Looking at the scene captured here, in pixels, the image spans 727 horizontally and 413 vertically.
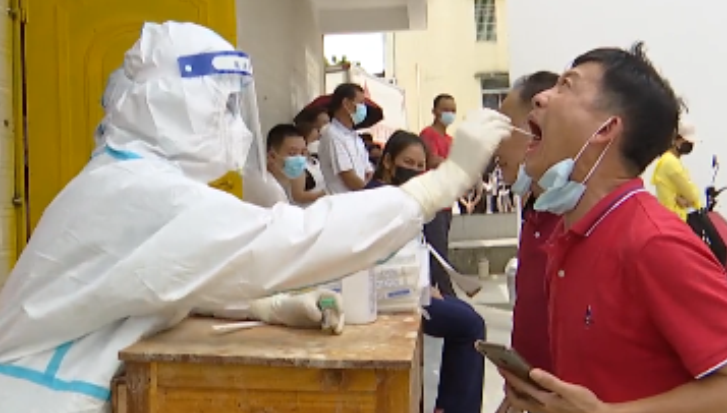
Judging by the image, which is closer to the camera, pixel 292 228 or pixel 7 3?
pixel 292 228

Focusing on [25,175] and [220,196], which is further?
[25,175]

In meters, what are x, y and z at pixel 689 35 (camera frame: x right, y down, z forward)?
(3.13, -1.65, 9.13)

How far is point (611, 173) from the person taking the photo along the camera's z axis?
1604mm

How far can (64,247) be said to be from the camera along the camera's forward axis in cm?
168

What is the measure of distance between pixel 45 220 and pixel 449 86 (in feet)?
69.1

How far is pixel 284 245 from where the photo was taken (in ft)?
5.37

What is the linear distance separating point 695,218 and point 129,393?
5.02m

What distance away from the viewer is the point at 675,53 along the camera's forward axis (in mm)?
9178

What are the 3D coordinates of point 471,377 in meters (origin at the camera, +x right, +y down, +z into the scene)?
(0.45, 0.71, 3.96)

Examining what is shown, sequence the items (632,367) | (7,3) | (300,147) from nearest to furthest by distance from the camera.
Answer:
(632,367), (7,3), (300,147)

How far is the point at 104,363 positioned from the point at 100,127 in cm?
57

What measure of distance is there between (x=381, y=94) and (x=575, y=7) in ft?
25.5

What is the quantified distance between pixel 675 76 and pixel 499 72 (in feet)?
43.9

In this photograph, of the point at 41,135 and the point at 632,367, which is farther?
the point at 41,135

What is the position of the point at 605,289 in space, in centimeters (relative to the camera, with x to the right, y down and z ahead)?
(37, 13, 147)

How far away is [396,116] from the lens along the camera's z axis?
1790 cm

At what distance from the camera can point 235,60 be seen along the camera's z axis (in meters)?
1.99

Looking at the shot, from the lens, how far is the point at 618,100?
1.60 m

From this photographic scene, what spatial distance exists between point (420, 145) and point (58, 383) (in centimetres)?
346

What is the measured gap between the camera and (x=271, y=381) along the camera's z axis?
1.47m

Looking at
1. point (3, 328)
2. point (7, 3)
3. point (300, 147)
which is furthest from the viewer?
point (300, 147)

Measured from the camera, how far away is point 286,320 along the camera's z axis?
1.74m
